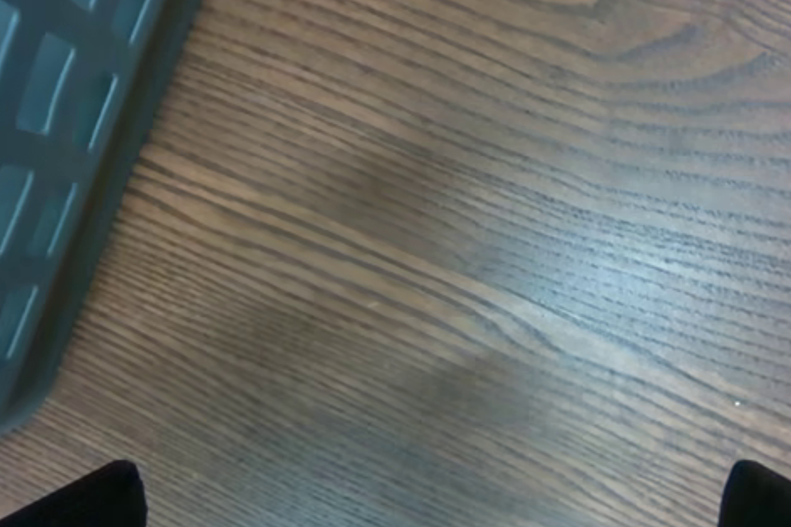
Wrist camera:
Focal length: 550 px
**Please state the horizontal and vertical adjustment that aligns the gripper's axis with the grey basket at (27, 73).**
Left 4.0 inches, then up 2.5 inches

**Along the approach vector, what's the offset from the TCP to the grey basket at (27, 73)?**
Around 3.0 inches

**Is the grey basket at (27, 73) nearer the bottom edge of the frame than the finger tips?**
No

